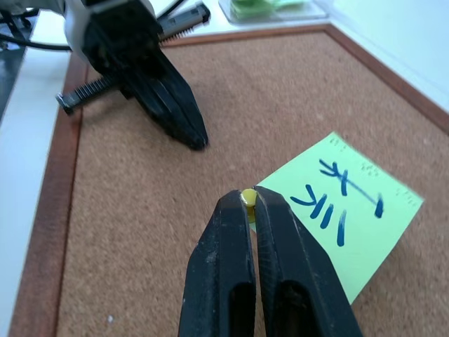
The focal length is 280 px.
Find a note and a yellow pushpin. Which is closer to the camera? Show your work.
Note: at (353, 206), depth ≈ 14.3 cm
Yellow pushpin: at (248, 194), depth ≈ 9.6 cm
Comparison: 9.6 < 14.3
Closer to the camera: yellow pushpin
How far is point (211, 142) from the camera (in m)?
0.191
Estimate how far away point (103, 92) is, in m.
0.185
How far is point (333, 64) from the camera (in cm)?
26.7
